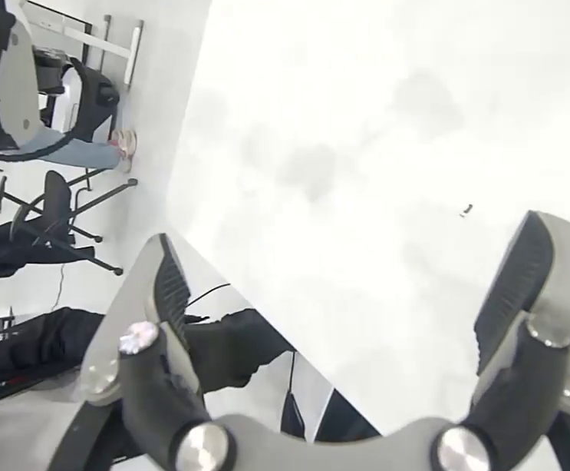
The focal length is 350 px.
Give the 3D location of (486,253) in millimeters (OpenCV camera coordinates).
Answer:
(147, 13, 230)

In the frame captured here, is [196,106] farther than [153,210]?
No

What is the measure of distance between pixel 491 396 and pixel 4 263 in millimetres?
2983

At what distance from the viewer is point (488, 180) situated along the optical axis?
0.747 ft

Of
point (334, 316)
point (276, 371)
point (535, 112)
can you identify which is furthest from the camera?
point (276, 371)

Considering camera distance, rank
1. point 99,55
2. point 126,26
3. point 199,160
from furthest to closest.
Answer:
1. point 99,55
2. point 126,26
3. point 199,160

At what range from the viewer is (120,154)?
8.925ft

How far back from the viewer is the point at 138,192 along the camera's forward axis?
2528 millimetres

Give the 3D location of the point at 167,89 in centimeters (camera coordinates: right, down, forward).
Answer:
(-71.9, -93.0, 223.0)

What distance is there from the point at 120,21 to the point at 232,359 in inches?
116.43

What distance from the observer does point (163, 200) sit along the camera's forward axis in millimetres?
2237

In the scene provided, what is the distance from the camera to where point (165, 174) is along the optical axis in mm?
2246

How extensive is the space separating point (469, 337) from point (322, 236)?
0.537ft

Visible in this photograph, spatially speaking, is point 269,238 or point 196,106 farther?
point 196,106

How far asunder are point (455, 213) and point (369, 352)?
0.145 metres

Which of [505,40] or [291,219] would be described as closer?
[505,40]

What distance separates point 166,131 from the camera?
7.378 ft

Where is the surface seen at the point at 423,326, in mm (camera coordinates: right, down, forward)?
(113, 73, 267)

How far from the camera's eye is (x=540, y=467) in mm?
207

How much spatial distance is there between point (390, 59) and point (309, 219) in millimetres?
173

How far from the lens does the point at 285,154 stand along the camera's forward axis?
1.280ft

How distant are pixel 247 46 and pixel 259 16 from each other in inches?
1.56

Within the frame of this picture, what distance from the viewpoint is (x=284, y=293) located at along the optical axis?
0.389 metres
